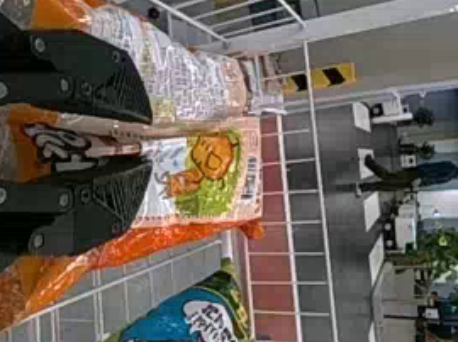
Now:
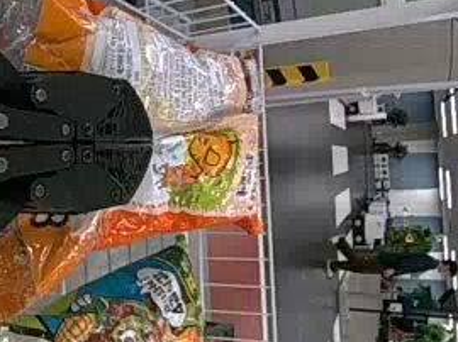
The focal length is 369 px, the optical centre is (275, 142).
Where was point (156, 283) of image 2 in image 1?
[206, 319]
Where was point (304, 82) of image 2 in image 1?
[330, 85]
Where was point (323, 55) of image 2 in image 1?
[348, 55]
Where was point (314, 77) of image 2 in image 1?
[340, 79]
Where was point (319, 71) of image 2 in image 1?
[345, 74]
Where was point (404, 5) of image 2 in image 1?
out of view
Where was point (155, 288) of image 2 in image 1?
[205, 326]
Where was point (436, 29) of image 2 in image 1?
out of view
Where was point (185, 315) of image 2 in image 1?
out of view
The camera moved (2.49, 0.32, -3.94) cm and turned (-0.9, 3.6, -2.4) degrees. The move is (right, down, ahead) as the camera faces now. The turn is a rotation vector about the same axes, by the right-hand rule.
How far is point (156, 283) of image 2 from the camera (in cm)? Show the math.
In image 1: (206, 319)
Lens distortion: small
Without the rotation = (206, 319) rotated by (0.9, -3.6, 2.4) degrees = (175, 311)
Disparity in y = 311 − 283 = 28 px
Pixels from centre = 311 − 142 = 169 px
Depth = (focal length × move down − pixels from centre × move ahead) ÷ disparity = (369 × 0.32 − 169 × (-3.94)) ÷ 28 = (118.08 − (-665.86)) ÷ 28 = 783.94 ÷ 28 = 28.0 cm
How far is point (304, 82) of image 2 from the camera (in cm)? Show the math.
In image 1: (330, 85)
Lens distortion: small
Without the rotation = (330, 85) rotated by (0.9, -3.6, 2.4) degrees = (309, 81)
Disparity in x = 309 − 304 = 5 px, too small to triangulate
Depth ≈ 208.8 cm
